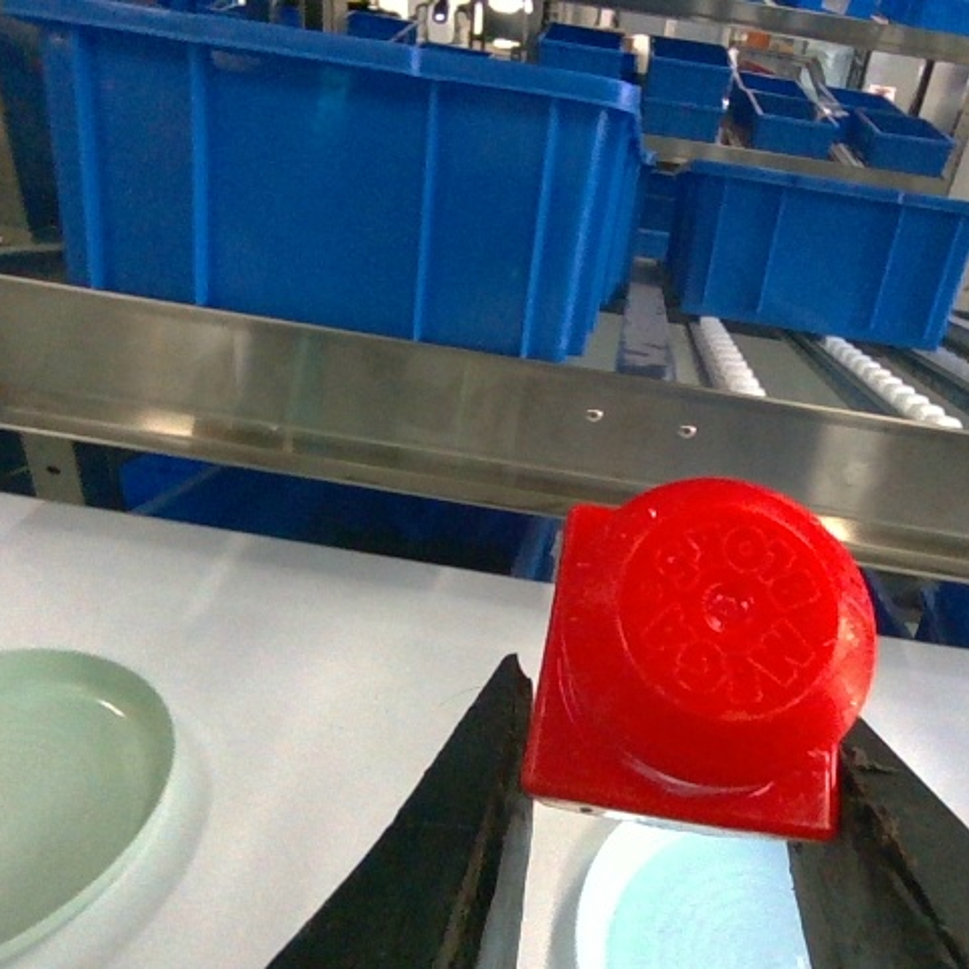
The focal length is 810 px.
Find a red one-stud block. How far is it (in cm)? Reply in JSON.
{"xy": [713, 640], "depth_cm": 7.2}
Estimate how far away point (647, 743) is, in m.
0.071
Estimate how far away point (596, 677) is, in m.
0.073
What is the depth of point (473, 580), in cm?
58.3
